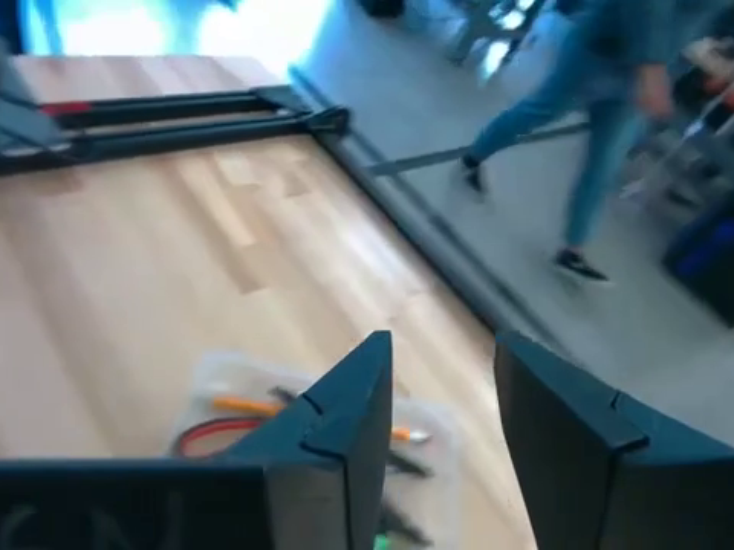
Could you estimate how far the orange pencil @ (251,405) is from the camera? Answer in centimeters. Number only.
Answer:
39.9
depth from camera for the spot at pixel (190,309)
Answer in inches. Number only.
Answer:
17.6
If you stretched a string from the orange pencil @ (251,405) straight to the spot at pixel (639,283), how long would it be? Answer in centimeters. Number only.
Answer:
261.0
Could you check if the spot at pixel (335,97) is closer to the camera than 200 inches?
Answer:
yep
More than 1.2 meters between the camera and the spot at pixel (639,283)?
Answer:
yep
